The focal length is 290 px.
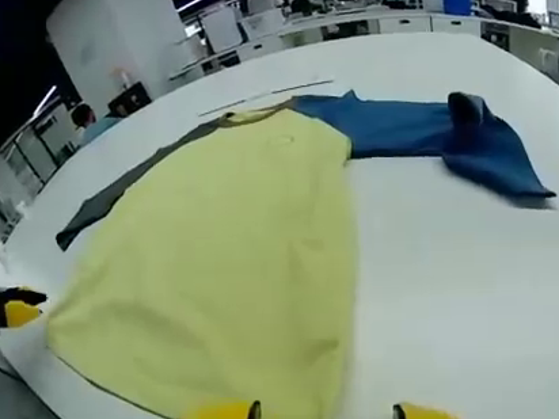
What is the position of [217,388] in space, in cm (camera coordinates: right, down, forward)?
(-3.9, 9.9, 13.8)

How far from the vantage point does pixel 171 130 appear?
58.9 cm

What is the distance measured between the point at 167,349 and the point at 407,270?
0.167m

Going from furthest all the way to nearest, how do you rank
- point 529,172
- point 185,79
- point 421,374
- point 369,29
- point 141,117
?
point 369,29 > point 185,79 > point 141,117 > point 529,172 > point 421,374

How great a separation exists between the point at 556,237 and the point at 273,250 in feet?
0.679

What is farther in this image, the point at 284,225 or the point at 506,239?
the point at 284,225

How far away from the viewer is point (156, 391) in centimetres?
14.9

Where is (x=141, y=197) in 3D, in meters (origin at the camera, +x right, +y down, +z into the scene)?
(-0.191, -0.025, 0.367)

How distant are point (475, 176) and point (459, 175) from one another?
1.4cm

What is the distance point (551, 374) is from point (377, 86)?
42.9cm

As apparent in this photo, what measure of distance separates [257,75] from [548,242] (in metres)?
0.757

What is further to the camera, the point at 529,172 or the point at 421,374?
the point at 529,172

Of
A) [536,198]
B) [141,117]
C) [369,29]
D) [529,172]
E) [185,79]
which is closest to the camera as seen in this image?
[536,198]

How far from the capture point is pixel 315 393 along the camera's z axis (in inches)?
4.64

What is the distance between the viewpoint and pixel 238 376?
0.457ft

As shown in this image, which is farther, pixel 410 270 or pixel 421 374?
pixel 410 270

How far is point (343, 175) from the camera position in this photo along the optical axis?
243 millimetres

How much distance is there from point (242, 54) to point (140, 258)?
7.545ft

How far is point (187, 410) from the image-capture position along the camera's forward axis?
13.2cm

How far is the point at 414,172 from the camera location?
22.0 centimetres

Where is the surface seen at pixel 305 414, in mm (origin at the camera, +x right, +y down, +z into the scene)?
(10, 98, 112)

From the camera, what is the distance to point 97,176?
62.4 cm

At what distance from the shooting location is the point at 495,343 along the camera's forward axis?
0.332 ft
